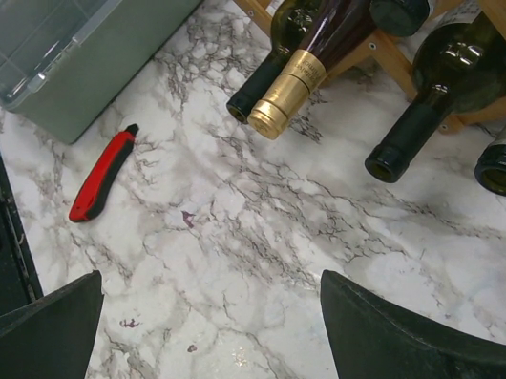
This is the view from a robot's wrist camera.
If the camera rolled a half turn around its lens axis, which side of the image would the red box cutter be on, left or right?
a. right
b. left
a
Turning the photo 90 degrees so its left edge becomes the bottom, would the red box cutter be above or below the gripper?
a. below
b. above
a
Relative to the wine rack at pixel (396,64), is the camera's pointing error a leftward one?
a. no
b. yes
b
